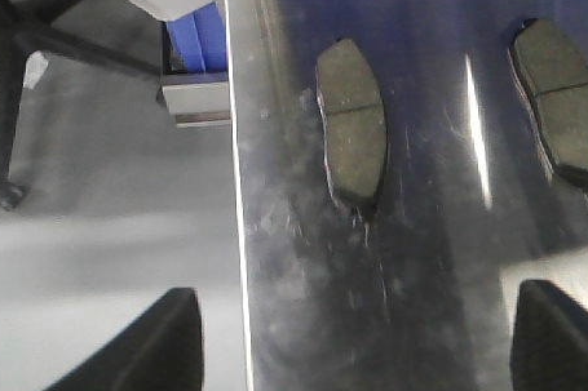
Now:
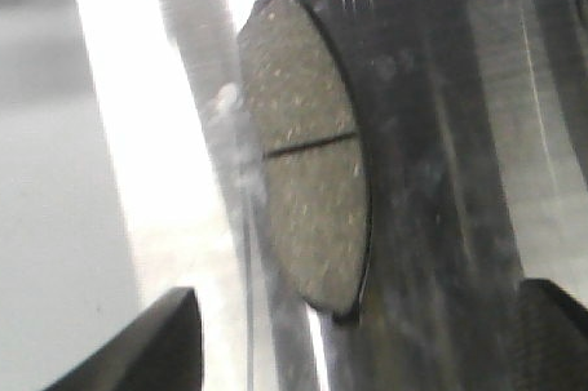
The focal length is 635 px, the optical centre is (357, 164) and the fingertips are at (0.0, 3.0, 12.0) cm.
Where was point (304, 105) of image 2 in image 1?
[352, 89]
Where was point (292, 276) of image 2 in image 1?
[339, 175]
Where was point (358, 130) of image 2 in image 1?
[382, 103]
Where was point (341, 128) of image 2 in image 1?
[373, 101]
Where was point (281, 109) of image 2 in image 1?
[339, 90]
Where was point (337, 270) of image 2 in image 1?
[366, 173]
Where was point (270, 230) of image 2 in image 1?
[328, 151]
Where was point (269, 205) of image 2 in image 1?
[328, 139]
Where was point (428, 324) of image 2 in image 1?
[420, 221]
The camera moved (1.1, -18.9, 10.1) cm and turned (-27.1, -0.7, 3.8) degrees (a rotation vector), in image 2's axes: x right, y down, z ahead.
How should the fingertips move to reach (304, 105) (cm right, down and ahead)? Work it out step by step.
Same point in image 1: (352, 89)
Lens distortion: small
With the camera's turn undone = (352, 89) rotated by (27.1, 0.7, -3.8) degrees = (342, -261)
Shift in y = -261 - 105 = -366 px
Pixels from centre = -261 - 164 = -425 px
Depth = (focal length * move down - pixels from centre * move ahead) / shift = (635 * (-18.9) - (-425) * 10.1) / (-366) = (-12001.5 - (-4292.5)) / (-366) = -7709 / (-366) = 21.1 cm
Right of the camera = (x - centre x) * depth / focal length = (304 - 357) * 21.1 / 635 = -1.8 cm
Down from the camera = (y - centre y) * depth / focal length = (105 - 164) * 21.1 / 635 = -2.0 cm
From the fingertips = (right, down, depth) - fingertips = (-1.8, -2.0, 21.1) - (0.0, 3.0, 12.0) = (-1.8, -5.0, 9.1) cm
Between the fingers? no
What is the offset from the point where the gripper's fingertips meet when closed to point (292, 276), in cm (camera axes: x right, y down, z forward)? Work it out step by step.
Same point in image 1: (339, 175)
Lens distortion: small
With the camera's turn undone = (339, 175) rotated by (27.1, 0.7, -3.8) degrees = (335, -146)
Shift in y = -146 - 276 = -422 px
Pixels from centre = -146 - 164 = -310 px
Depth = (focal length * move down - pixels from centre * move ahead) / shift = (635 * (-18.9) - (-310) * 10.1) / (-422) = (-12001.5 - (-3131)) / (-422) = -8870.5 / (-422) = 21.0 cm
Right of the camera = (x - centre x) * depth / focal length = (292 - 357) * 21.0 / 635 = -2.1 cm
Down from the camera = (y - centre y) * depth / focal length = (276 - 164) * 21.0 / 635 = 3.7 cm
From the fingertips = (right, down, depth) - fingertips = (-2.1, 3.7, 21.0) - (0.0, 3.0, 12.0) = (-2.1, 0.7, 9.0) cm
Between the fingers? no
